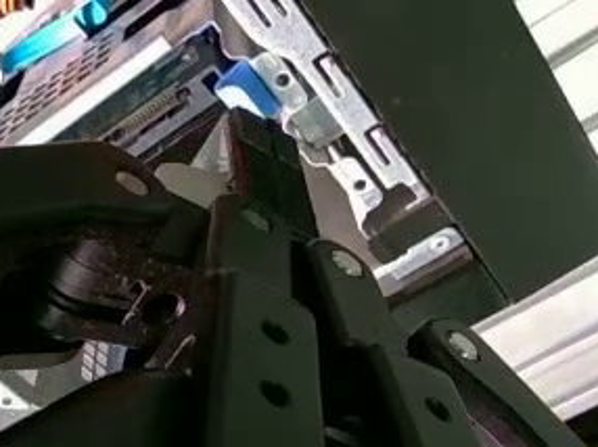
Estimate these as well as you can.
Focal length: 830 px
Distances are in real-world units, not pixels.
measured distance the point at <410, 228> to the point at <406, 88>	0.041 m
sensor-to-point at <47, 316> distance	0.107 m
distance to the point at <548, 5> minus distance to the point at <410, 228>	0.157 m
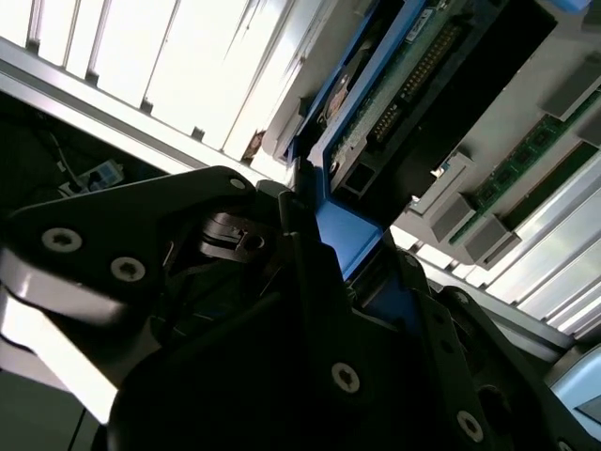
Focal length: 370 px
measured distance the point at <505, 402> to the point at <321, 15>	0.227 m
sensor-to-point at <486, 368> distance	0.101 m
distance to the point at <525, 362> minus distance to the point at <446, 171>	-0.155 m
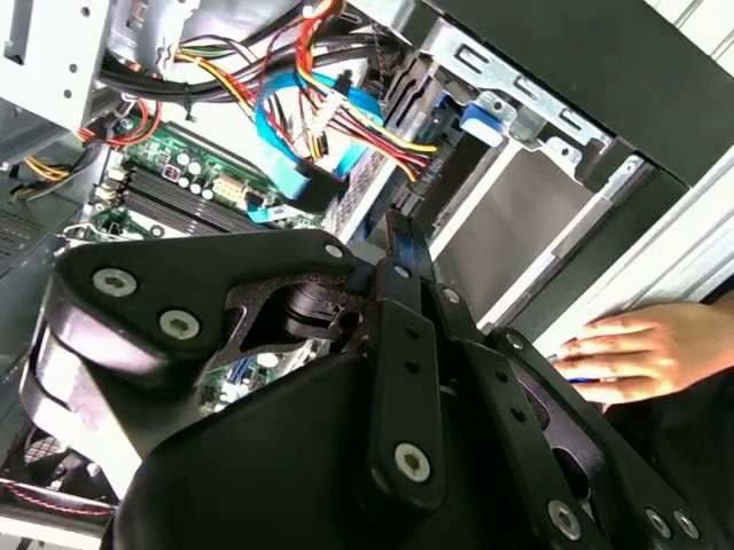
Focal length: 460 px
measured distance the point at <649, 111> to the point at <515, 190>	0.127 m
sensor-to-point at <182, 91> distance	0.263 m
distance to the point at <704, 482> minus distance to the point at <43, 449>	0.193 m
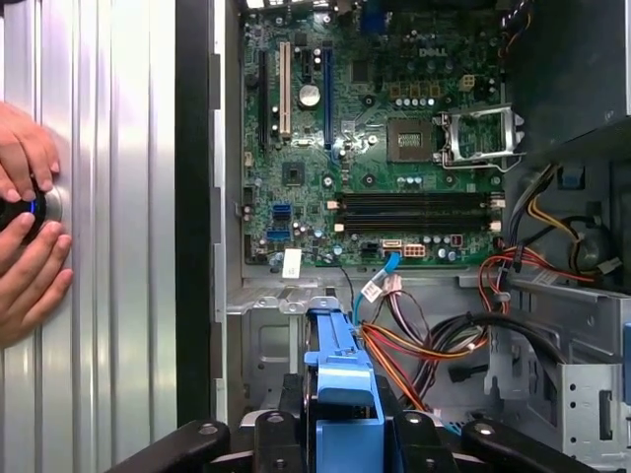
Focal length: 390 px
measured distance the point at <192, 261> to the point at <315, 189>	0.180 m
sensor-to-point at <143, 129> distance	0.394 m
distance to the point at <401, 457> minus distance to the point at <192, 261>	-0.122 m
